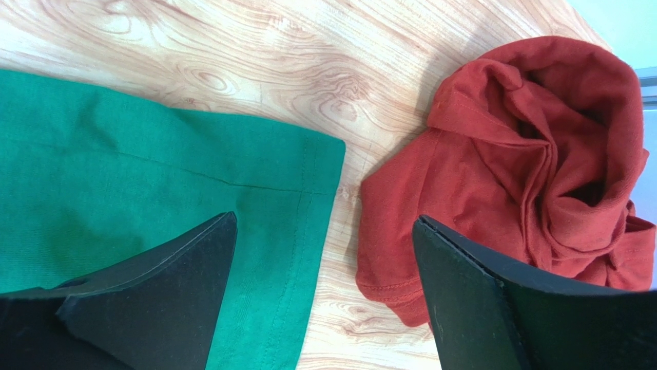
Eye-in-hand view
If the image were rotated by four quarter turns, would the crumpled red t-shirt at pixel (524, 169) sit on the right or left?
right
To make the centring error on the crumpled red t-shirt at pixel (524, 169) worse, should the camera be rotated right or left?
left
